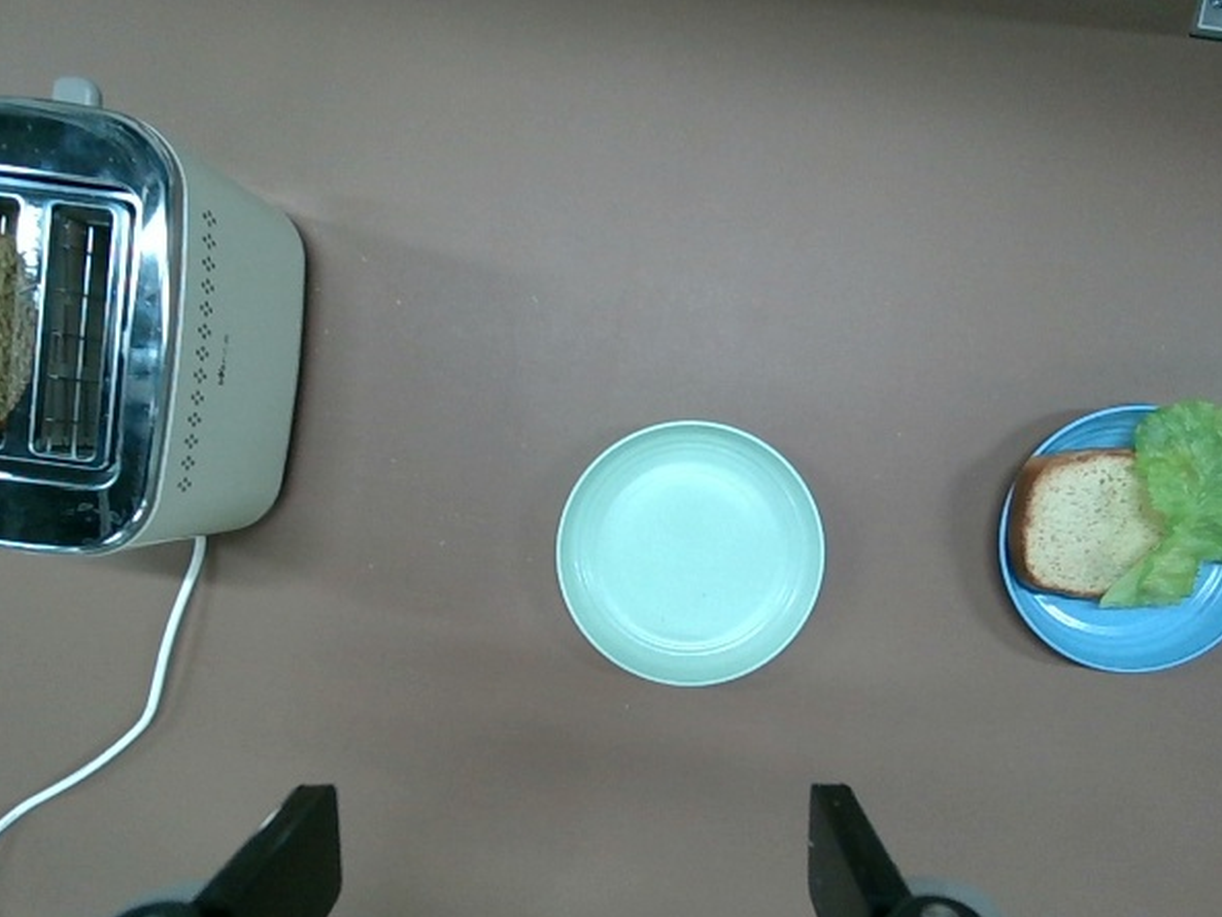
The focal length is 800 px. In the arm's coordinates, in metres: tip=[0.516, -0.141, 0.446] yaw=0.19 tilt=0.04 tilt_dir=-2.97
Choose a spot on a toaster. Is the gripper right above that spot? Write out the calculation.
Toaster: at (116, 326)
Going straight down, the gripper lands at: (640, 528)
Gap right in the image: about -0.283 m
Gap up in the image: about 0.139 m
Image right, in the arm's axes = (cos(yaw), sin(yaw)) = (cos(0.19), sin(0.19)) = (0.982, 0.189)
Image up, in the arm's axes = (-sin(yaw), cos(yaw)) = (-0.189, 0.982)
Move = gap right * image right + gap up * image up = -0.283 * (0.982, 0.189) + 0.139 * (-0.189, 0.982) = (-0.304, 0.083) m
Goal = tip + move = (0.516, -0.141) + (-0.304, 0.083) = (0.212, -0.058) m
Length of the move = sqrt((-0.304)^2 + 0.083^2) = 0.315 m
Lined up (within 0.02 m)? 0.315 >= 0.02, so no
